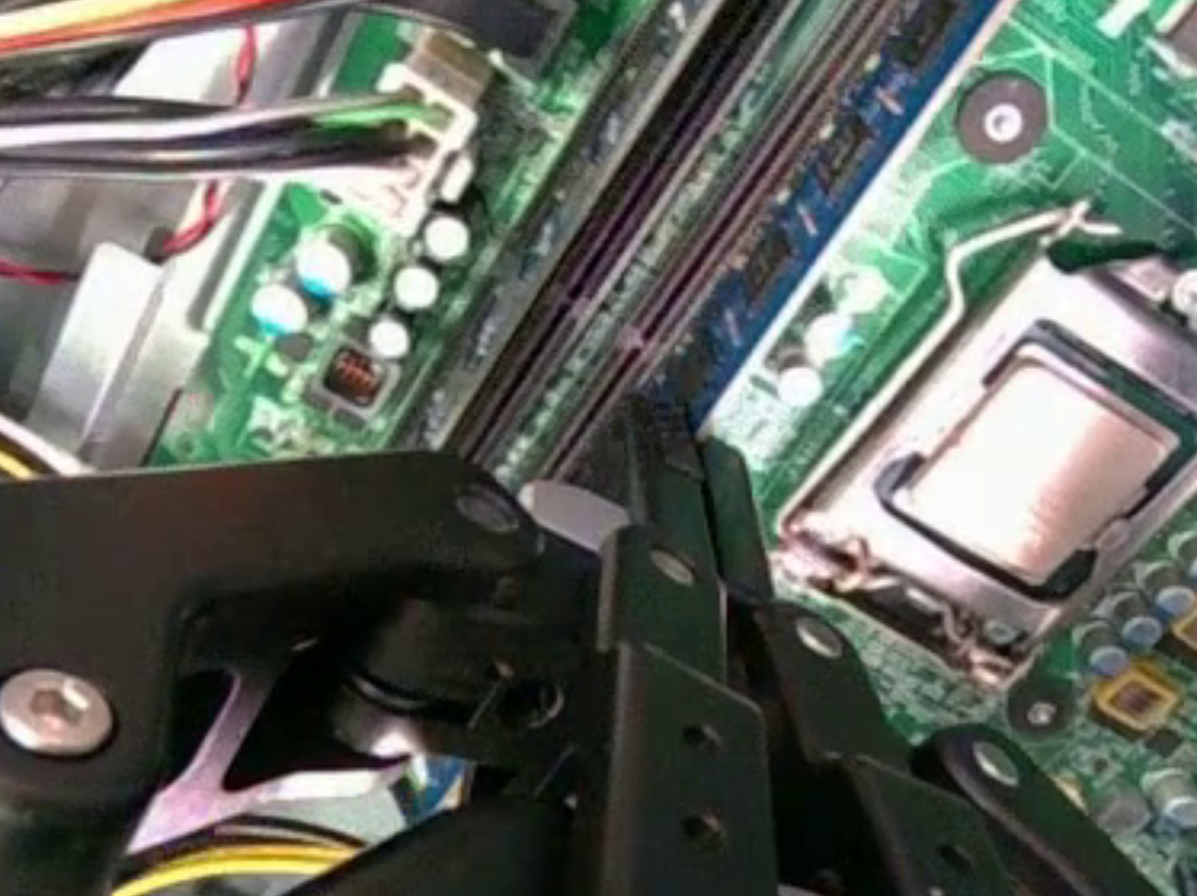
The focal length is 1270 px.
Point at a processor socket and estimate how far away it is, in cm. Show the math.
Pixel: (1060, 420)
Edge pixels: (872, 615), (1164, 314)
Apparent size = sqrt((1164 - 872)^2 + (615 - 314)^2) = 419 px
Actual size ≈ 6.5 cm
Depth = focal length * actual size / apparent size = 1270 * 6.5 / 419 = 19.7 cm
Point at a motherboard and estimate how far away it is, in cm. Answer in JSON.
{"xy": [1073, 180], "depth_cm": 17.4}
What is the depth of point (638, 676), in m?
0.099
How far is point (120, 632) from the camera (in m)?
0.083
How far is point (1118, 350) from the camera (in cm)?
18.2
